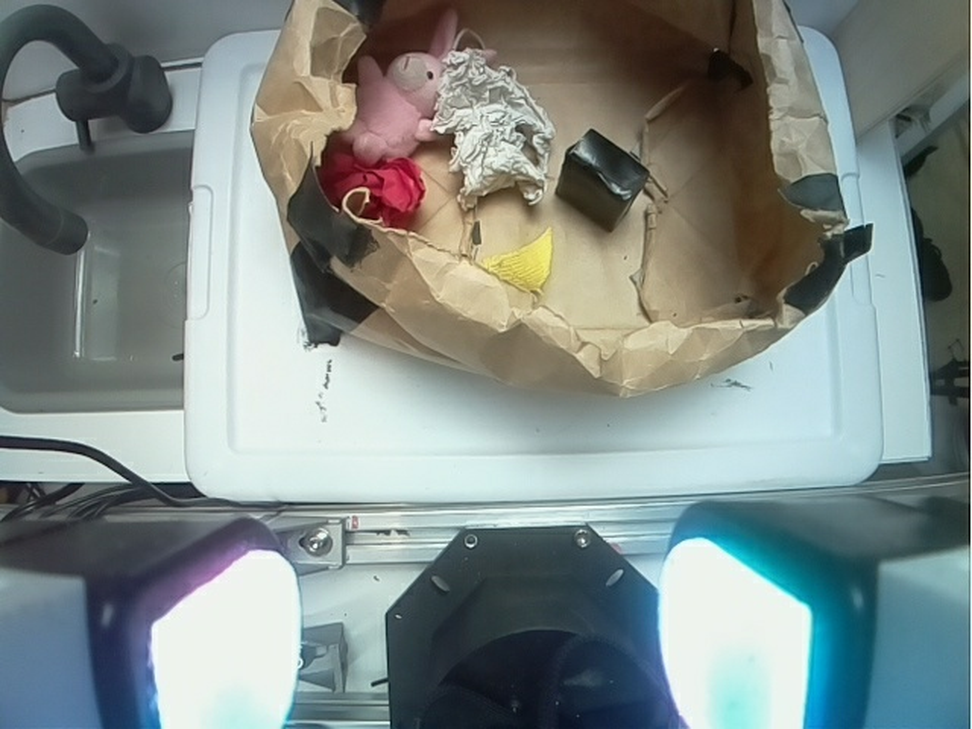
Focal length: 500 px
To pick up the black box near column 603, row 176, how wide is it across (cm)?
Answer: 4.3 centimetres, roughly.
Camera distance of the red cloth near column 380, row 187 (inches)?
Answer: I'd estimate 10.1 inches.
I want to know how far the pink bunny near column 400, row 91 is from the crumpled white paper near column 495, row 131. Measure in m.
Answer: roughly 0.059 metres
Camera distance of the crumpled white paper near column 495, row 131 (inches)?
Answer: 10.5 inches or so.
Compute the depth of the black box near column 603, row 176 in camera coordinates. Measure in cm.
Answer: About 25.4 centimetres from the camera.
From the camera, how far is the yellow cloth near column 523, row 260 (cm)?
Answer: About 27.1 centimetres.
